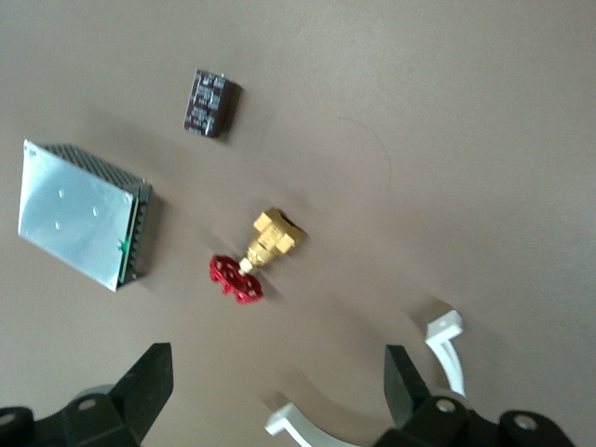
(1) A caption banner slides in from one edge of the photo. From which edge, top or bottom, must it come to cover the brass valve before the white curved clip? Answer in JSON.
Solution: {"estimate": "top"}
(2) Drawing a vertical line through the white curved clip, how many of the brass valve and the white curved clip lie strictly to its left in the picture: one or none? Answer in JSON.
Solution: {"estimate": "one"}
(3) After turning this image 90 degrees to the left, is the white curved clip in the top or bottom half? Answer in JSON.
Solution: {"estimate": "top"}
